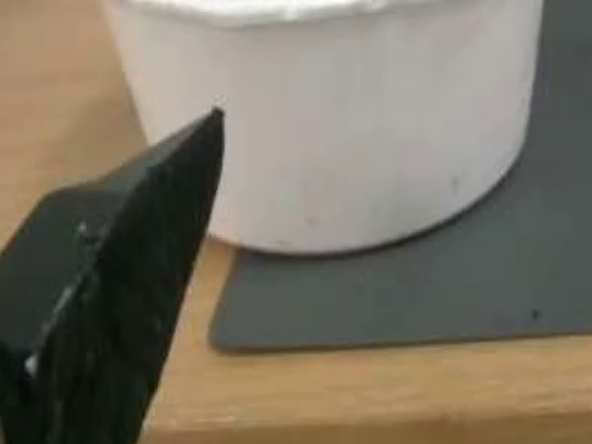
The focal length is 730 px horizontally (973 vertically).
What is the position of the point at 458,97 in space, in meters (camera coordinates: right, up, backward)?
(0.065, 0.037, -0.280)

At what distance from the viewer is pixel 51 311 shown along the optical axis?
87mm

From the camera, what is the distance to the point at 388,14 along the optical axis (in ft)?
0.827

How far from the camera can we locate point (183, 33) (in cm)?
27.4

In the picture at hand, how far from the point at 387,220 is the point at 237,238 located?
6.7 cm

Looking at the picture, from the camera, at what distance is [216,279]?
324mm

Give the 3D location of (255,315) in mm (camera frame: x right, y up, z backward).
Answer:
(-15, -27, -296)

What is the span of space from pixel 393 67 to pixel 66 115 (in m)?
0.274

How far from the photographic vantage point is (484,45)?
10.82 inches

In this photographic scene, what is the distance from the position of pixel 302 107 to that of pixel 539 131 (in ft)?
0.499

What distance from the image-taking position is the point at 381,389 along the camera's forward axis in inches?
10.22

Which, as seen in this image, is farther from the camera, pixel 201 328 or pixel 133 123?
pixel 133 123

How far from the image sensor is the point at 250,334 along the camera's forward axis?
29.0 centimetres

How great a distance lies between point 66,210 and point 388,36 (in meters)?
0.173

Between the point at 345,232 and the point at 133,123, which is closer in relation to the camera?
the point at 345,232

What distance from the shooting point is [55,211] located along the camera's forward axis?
0.104 m

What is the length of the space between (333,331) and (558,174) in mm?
130

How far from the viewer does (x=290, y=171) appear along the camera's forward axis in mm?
291

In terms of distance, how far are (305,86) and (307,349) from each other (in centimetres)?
7.4

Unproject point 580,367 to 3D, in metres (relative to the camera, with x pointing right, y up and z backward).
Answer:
(0.100, -0.039, -0.245)
